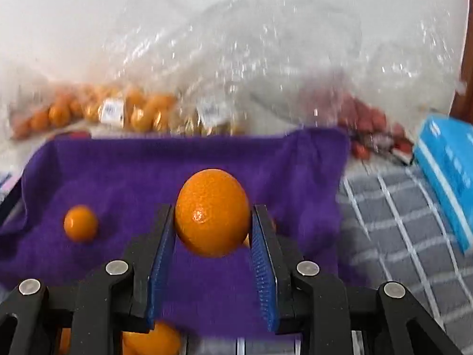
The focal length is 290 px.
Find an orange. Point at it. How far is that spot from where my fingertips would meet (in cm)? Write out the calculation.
Where the fingertips would meet: pixel (214, 219), depth ~ 12.9 cm
Orange: pixel (213, 213), depth ~ 10.5 cm
Ahead = object depth - fingertip depth = 10.5 - 12.9 = -2.4 cm
Right of the fingertips ~ -0.1 cm
Down from the fingertips ~ -0.9 cm
Straight-line distance = sqrt(ahead**2 + right**2 + down**2) = sqrt((-2.4)**2 + (-0.1)**2 + (-0.9)**2) = 2.6 cm
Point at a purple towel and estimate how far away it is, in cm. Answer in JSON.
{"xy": [124, 178], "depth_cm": 33.3}
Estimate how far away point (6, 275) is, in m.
0.186
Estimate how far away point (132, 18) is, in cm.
37.8
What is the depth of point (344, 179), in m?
0.302
